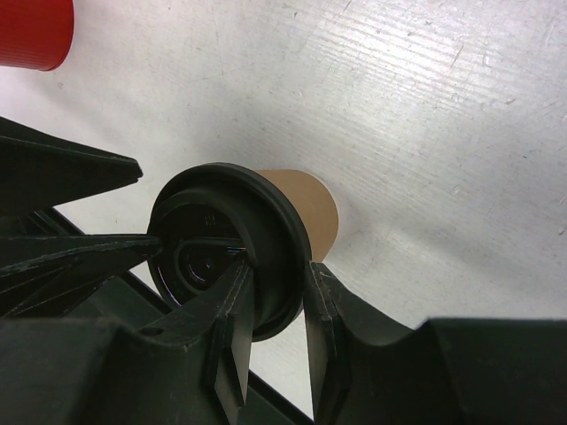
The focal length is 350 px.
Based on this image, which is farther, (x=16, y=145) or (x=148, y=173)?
(x=148, y=173)

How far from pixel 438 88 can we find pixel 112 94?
0.877 ft

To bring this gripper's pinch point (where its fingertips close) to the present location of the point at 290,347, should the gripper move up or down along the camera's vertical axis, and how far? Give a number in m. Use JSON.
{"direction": "down", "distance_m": 0.089}

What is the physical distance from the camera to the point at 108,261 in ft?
0.48

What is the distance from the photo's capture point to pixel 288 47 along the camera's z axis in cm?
22.3

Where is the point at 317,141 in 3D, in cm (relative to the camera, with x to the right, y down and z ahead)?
(2.3, -4.6, 22.7)

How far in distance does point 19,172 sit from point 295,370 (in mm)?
230

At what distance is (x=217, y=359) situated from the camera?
6.6 cm

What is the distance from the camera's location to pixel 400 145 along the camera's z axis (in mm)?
204

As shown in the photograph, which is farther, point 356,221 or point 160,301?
point 160,301

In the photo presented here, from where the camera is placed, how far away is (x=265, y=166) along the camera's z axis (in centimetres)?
25.0

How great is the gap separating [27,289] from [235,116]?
0.558 feet

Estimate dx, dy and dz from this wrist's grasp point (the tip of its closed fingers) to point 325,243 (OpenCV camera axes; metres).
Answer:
(0.029, 0.000, 0.057)

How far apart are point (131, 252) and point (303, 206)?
8.3 cm

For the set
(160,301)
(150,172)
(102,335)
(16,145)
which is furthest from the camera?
(160,301)

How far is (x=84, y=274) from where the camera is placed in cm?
14.3

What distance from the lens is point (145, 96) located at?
0.29 m

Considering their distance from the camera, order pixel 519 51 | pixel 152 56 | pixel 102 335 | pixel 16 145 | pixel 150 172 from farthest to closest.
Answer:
pixel 150 172
pixel 152 56
pixel 519 51
pixel 16 145
pixel 102 335

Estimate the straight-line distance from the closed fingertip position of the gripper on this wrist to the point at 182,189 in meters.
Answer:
0.06

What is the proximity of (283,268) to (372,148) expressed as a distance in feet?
0.35

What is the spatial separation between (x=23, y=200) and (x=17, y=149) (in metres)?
0.03

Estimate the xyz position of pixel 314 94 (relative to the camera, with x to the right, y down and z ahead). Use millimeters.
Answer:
(21, -74, 221)

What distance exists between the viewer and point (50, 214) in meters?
0.40

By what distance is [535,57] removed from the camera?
16.6 cm

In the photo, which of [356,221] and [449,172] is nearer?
[449,172]

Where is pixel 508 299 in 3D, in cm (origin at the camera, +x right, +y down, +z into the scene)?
(12.7, 5.0, 19.4)

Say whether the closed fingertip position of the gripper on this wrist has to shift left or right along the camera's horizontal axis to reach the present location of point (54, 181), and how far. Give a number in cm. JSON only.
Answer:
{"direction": "left", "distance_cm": 10.4}
